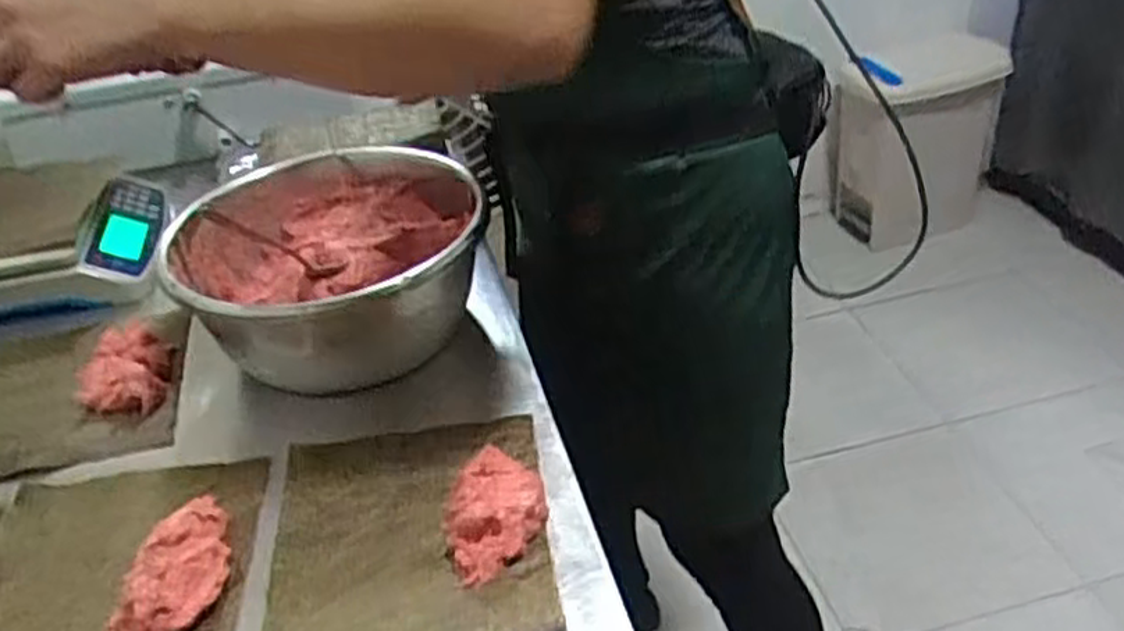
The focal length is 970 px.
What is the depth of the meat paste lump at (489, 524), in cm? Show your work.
Edges: (487, 444), (487, 582)
Actual span ≈ 9.3 cm
Apparent span = 582 − 444 = 138 px
Distance = focal length × actual span / apparent span = 970 × 9.3 / 138 = 65.4 cm
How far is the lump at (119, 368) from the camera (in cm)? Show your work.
Edges: (76, 375), (172, 375)
Actual span ≈ 8.3 cm
Apparent span = 172 − 76 = 96 px
Distance = focal length × actual span / apparent span = 970 × 8.3 / 96 = 83.9 cm
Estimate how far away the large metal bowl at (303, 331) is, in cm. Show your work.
Edges: (154, 270), (473, 270)
Actual span ≈ 27.8 cm
Apparent span = 473 − 154 = 319 px
Distance = focal length × actual span / apparent span = 970 × 27.8 / 319 = 84.5 cm
